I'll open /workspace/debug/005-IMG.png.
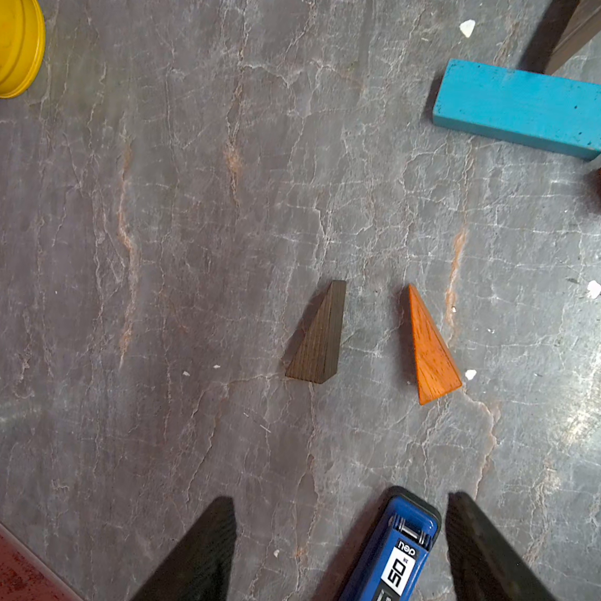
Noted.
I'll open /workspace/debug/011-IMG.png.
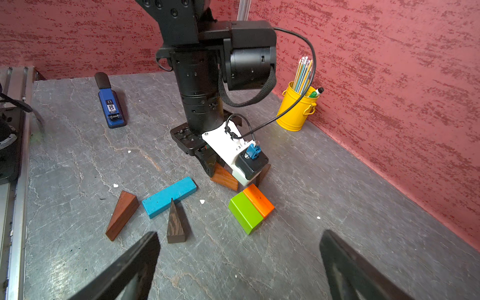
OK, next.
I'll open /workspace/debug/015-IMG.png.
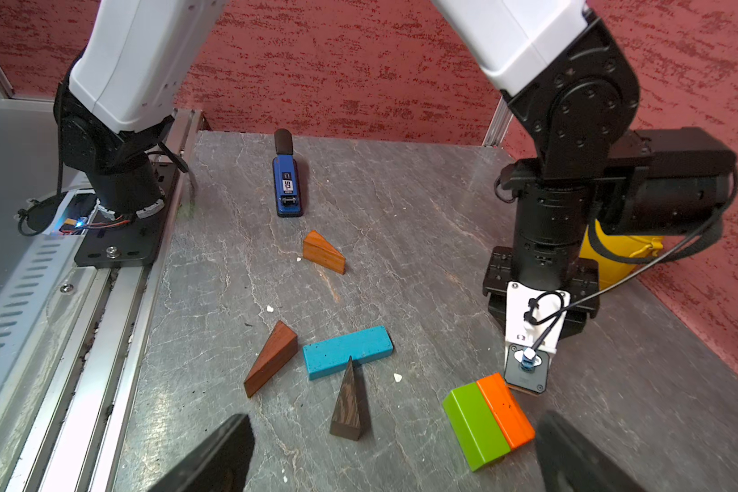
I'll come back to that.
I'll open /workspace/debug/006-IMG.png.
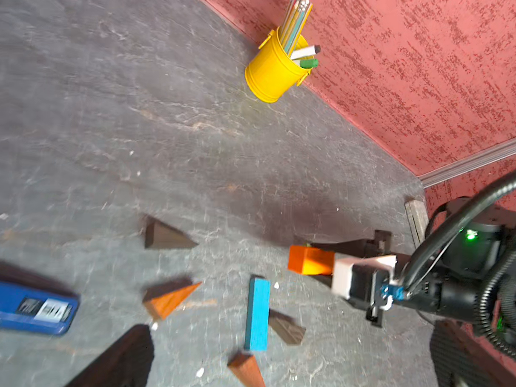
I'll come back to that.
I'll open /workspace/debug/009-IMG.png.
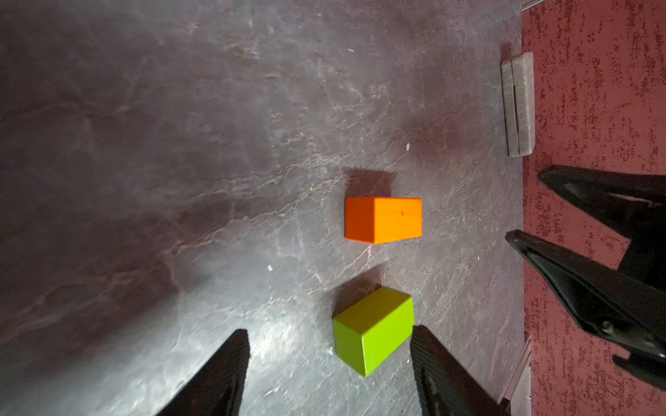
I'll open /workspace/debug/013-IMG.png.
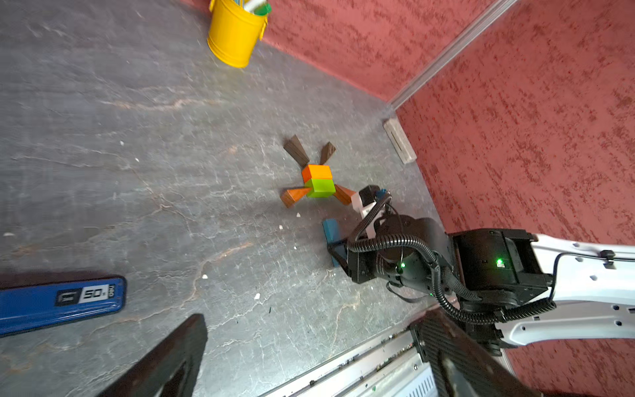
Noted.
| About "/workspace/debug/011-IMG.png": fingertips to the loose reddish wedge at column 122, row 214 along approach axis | 120 millimetres |
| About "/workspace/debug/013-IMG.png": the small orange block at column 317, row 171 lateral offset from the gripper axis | right: 6 millimetres |
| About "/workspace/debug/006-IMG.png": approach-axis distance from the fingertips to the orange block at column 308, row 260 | 211 millimetres |
